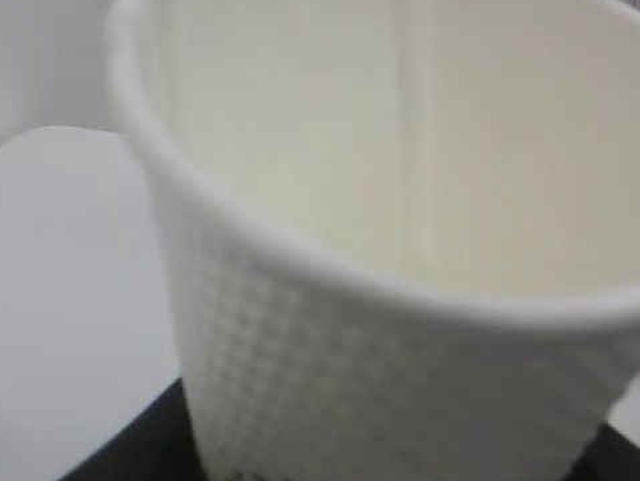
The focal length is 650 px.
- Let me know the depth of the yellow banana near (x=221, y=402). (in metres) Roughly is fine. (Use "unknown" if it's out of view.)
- unknown
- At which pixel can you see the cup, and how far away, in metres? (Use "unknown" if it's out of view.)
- (x=379, y=377), 0.06 m
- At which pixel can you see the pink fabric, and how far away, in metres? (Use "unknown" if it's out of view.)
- unknown
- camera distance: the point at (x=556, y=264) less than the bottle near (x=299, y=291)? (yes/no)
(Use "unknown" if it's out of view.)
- unknown
